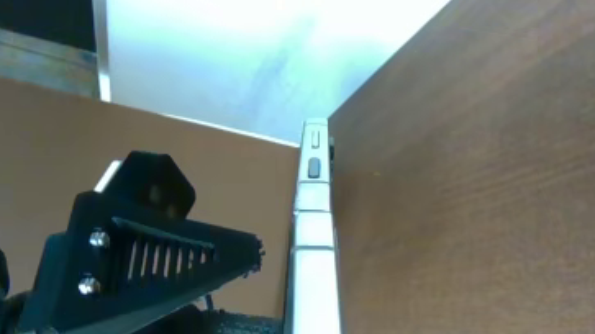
Query: Determine the distance from the surface at <267, 192> to the surface at <433, 58>. Report lengths in cm. Format: JSON
Result: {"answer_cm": 49.3}
Query: Determine the distance from the surface at <240, 97> to the surface at <497, 20>. Report lengths in cm. Format: JSON
Result: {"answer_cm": 48.1}
Query: Determine the distance from the surface at <118, 72> to the surface at <190, 177>. Report lengths in cm. Format: JSON
Result: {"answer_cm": 21.8}
Query: Is the surface at <433, 58> nearer to the camera than the surface at <497, 20>, or the other way round? Format: JSON
Result: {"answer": "surface at <497, 20>"}
Query: How far back is the surface at <190, 177> relative to the surface at <456, 208>, as seen by the camera, in cm? Format: JSON
Result: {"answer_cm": 49.9}
Query: distance from camera to the surface at <267, 192>, in cm? Format: JSON
Result: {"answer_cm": 100.8}
